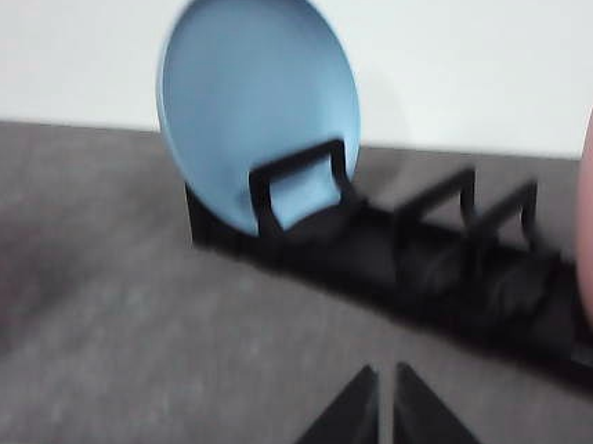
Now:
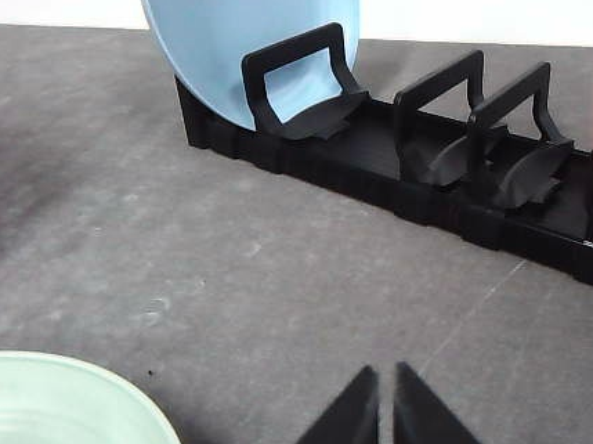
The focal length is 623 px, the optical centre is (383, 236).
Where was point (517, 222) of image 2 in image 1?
[507, 332]
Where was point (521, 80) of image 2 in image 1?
[510, 195]
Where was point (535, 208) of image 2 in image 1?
[524, 319]
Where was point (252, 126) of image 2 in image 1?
[255, 232]
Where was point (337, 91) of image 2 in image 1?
[337, 199]
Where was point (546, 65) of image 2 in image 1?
[533, 180]
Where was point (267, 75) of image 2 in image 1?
[272, 184]
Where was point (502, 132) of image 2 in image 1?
[492, 243]
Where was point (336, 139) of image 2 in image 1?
[335, 245]
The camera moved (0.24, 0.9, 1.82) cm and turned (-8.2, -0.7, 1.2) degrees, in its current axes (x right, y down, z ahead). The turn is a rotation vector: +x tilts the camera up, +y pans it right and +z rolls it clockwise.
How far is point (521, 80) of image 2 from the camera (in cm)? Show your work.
Match in image 1: (510, 195)
Lens distortion: small
Without the rotation = (510, 195) rotated by (8.2, 0.7, -1.2) degrees = (519, 101)
Shift in y = 101 - 80 = 21 px
Pixels from centre = 101 - 236 = -135 px
Depth = (focal length * move down - pixels from centre * move ahead) / shift = (623 * 0.9 - (-135) * 1.82) / 21 = (560.7 - (-245.7)) / 21 = 806.4 / 21 = 38.4 cm
